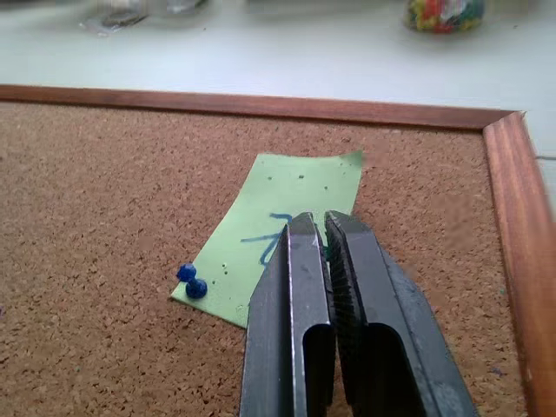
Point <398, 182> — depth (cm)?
14.1 centimeters
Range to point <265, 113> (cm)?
18.5 centimeters
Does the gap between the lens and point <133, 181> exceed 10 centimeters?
Yep
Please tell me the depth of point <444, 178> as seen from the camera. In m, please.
0.140 meters
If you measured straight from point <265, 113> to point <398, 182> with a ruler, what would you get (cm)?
8.2 centimeters
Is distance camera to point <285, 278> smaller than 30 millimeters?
Nope
